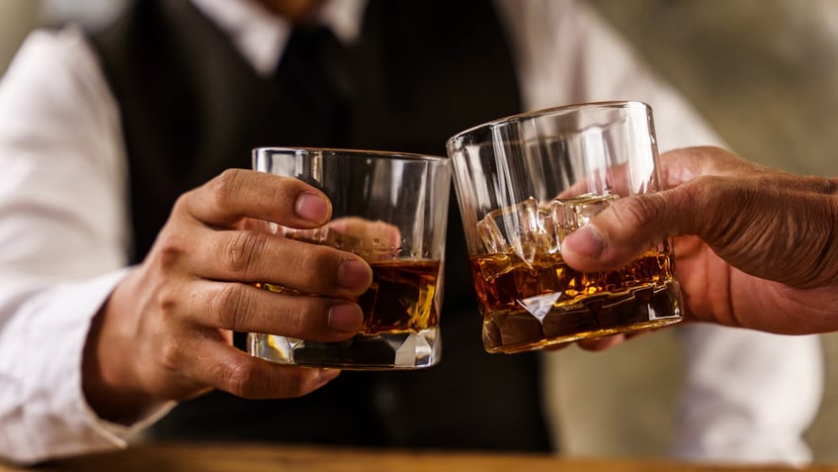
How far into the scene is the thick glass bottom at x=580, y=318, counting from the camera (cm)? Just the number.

47.2

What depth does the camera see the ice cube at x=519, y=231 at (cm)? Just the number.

48.0

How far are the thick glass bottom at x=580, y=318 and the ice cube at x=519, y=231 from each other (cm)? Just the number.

4.3

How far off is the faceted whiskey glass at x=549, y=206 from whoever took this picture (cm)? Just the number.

48.2

